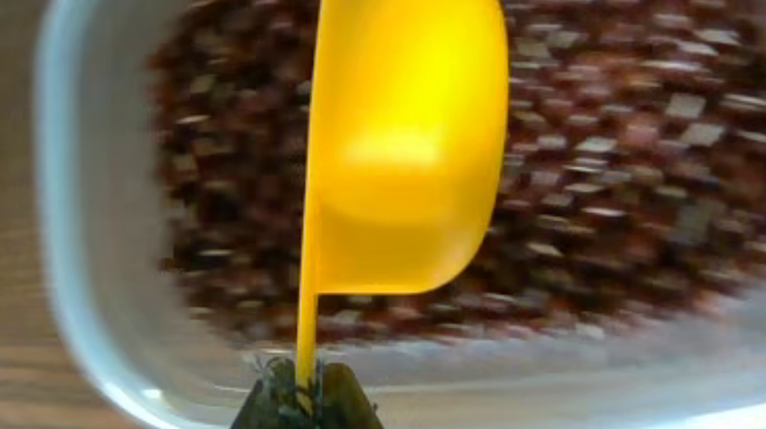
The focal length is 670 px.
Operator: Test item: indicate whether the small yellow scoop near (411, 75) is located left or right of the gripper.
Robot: Right
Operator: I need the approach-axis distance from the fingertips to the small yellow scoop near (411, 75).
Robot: About 3.6 centimeters
